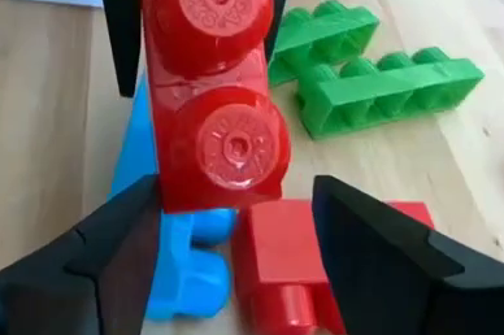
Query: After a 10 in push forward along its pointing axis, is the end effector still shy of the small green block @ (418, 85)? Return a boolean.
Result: false
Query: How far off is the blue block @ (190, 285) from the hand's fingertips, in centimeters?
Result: 7.4 cm
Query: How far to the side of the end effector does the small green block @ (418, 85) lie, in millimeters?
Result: right by 126 mm
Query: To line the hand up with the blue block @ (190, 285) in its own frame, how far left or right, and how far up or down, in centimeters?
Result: left by 1.3 cm; down by 6.3 cm
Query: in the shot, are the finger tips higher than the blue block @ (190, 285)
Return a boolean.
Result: true
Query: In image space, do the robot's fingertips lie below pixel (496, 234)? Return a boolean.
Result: false
